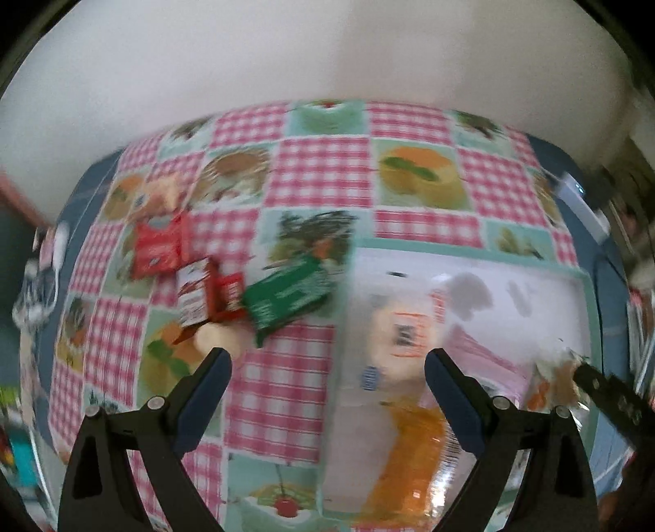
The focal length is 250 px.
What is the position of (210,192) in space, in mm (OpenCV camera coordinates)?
(-151, -116, 289)

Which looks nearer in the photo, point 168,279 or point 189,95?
point 168,279

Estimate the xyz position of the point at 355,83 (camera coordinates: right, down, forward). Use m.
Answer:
(0.048, -0.320, 0.312)

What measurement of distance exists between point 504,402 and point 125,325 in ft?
1.126

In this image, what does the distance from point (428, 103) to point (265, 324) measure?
0.419m

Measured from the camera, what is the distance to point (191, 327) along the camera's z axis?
19.7 centimetres

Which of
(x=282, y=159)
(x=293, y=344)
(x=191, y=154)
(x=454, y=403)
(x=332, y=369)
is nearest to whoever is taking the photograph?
(x=454, y=403)

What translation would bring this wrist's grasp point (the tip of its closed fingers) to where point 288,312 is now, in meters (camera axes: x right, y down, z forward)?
(-0.029, -0.010, 0.063)

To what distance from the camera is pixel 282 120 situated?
31.5 centimetres

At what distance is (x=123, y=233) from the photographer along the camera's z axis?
0.933ft

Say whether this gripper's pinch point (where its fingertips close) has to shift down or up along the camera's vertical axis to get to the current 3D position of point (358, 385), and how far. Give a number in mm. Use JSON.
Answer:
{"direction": "down", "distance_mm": 39}

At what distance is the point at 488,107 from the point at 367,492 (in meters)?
0.560

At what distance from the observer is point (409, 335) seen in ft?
0.506

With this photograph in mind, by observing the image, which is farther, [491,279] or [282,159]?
[282,159]

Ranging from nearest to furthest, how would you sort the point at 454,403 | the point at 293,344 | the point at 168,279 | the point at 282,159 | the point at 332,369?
the point at 454,403 < the point at 332,369 < the point at 293,344 < the point at 168,279 < the point at 282,159

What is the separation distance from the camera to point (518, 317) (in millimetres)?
192

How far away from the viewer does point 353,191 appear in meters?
0.265

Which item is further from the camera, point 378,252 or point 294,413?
point 378,252

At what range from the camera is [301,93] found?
33.6cm

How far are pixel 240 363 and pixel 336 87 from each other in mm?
417

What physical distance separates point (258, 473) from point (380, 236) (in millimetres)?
249

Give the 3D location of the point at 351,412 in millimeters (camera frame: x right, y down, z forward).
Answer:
(20, 104, 178)

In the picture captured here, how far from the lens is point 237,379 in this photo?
198 millimetres

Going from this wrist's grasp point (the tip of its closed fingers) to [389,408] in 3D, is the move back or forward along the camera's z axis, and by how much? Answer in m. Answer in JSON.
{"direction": "forward", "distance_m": 0.027}

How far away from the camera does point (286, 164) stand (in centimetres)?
29.1

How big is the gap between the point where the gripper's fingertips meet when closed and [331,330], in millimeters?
80

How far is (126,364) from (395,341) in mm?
284
